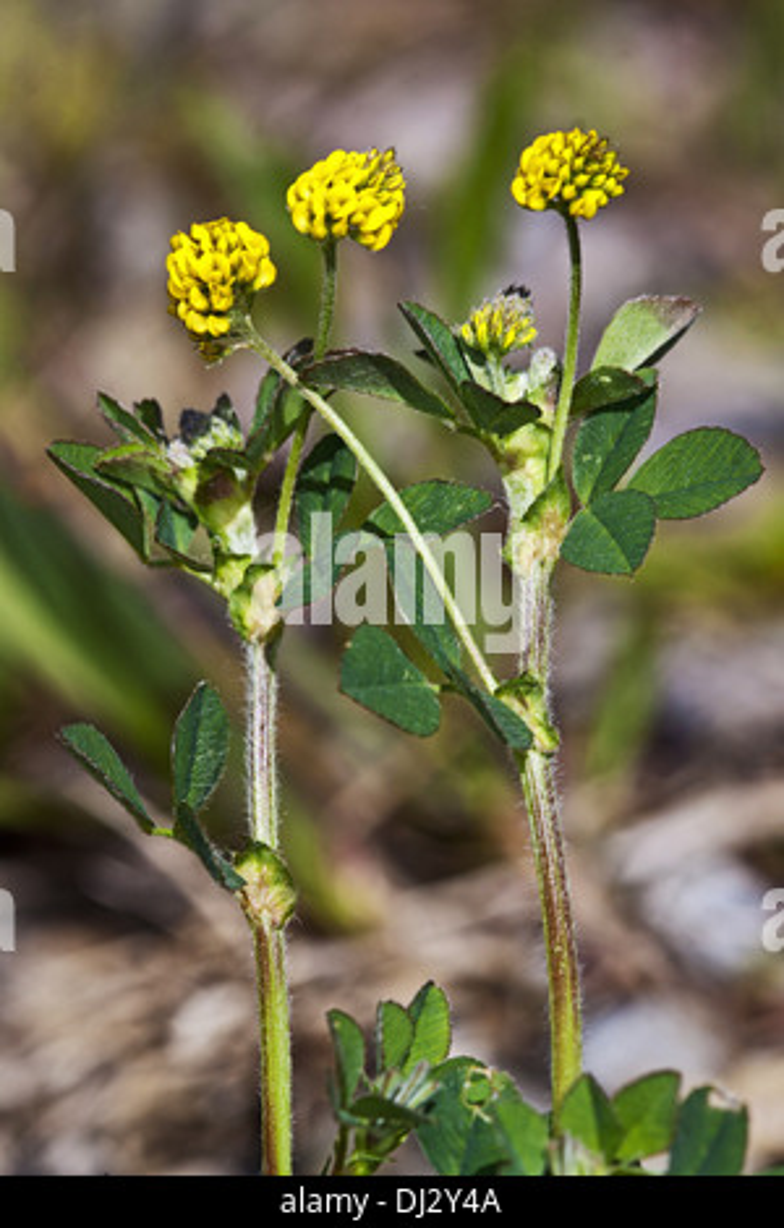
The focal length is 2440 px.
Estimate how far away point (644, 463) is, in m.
0.143
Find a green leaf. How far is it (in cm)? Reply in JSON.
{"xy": [375, 380], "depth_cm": 13.6}
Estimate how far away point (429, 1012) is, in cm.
14.2
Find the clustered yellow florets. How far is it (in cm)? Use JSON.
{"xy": [215, 275], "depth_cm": 13.3}
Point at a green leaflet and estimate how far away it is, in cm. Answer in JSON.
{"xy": [699, 471], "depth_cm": 14.2}
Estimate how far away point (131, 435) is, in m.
0.146
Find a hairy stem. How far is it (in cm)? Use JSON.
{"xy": [552, 847], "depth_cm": 13.3}
